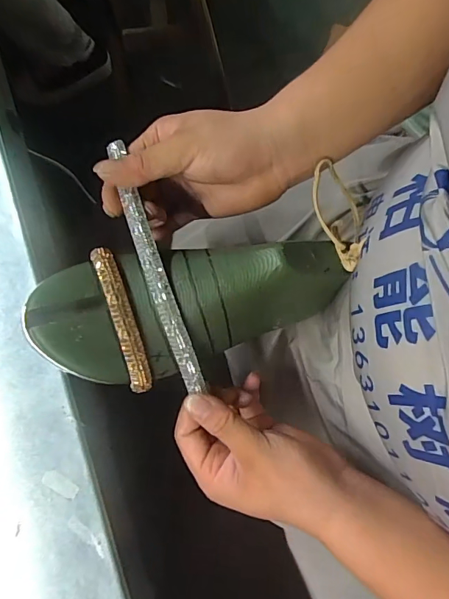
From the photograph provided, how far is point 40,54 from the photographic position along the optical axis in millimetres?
1092

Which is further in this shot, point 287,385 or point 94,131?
point 94,131

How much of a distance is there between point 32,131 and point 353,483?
1.34 m

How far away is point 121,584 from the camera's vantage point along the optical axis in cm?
25.1

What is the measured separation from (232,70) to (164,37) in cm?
18.4

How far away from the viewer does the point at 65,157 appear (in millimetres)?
1369

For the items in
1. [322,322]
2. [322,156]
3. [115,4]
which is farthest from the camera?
[115,4]

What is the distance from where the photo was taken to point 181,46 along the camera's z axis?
3.603ft

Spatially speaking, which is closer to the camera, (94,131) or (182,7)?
(182,7)

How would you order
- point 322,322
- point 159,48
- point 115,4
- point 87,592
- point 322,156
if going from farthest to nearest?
1. point 159,48
2. point 115,4
3. point 322,322
4. point 322,156
5. point 87,592

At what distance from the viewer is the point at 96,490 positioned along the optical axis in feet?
0.86

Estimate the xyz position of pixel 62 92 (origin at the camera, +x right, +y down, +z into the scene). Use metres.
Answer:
(-0.462, -0.593, 1.226)

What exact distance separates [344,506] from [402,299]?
0.454 feet

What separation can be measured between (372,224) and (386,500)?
0.19 m

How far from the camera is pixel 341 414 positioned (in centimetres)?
34.9

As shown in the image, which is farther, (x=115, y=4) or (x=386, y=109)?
(x=115, y=4)

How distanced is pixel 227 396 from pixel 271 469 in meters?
0.06

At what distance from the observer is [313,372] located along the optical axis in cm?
37.3

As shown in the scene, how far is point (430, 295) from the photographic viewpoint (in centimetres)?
23.1

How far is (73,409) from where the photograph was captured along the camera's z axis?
0.28 metres

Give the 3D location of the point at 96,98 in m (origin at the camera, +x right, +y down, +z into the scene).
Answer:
(-0.387, -0.606, 1.291)

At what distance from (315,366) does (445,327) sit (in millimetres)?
157

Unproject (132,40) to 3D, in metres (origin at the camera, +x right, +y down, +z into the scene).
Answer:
(-0.228, -0.641, 1.059)
